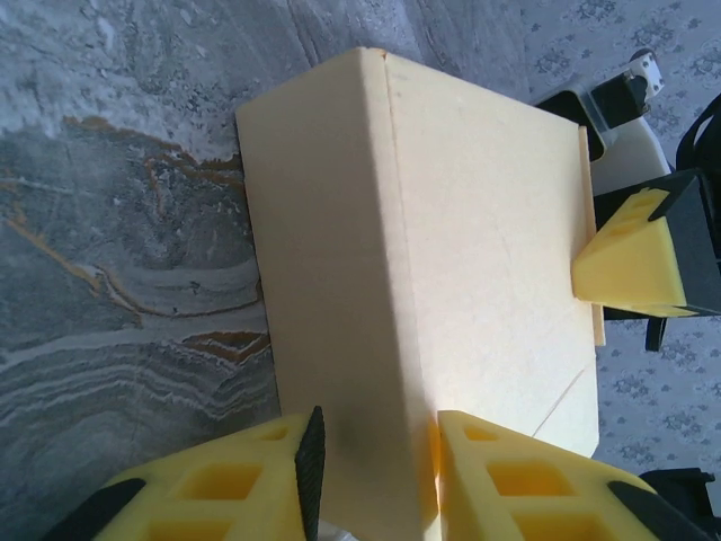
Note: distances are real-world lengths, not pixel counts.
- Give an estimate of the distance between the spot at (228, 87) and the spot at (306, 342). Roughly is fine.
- Around 6 cm, point to point.
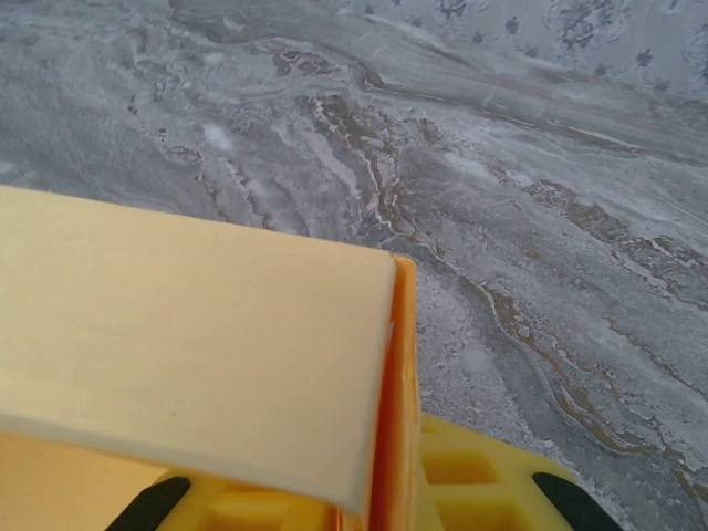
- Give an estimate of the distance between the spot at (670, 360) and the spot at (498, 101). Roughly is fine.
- Around 22 cm, point to point.
